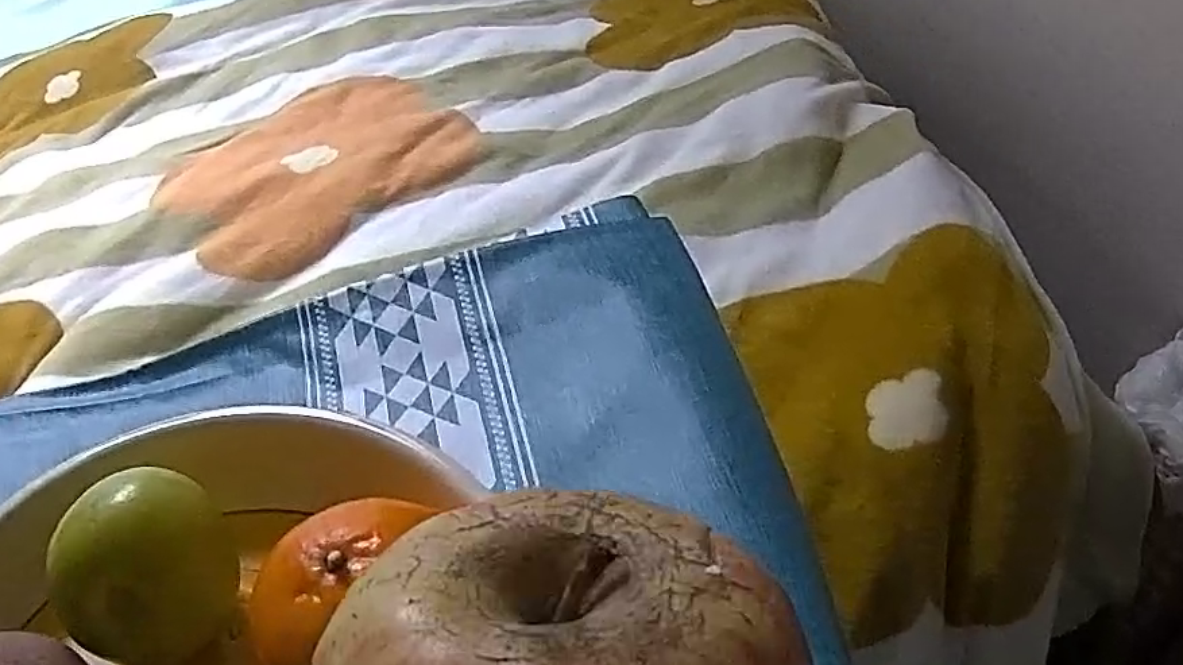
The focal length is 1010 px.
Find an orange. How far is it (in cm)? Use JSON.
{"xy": [319, 560], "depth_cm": 22.2}
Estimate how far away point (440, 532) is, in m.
0.13
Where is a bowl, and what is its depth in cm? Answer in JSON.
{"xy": [266, 463], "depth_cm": 29.1}
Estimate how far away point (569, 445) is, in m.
0.30
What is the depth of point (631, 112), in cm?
79.2
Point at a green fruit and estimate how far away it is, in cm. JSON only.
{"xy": [138, 560], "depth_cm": 24.0}
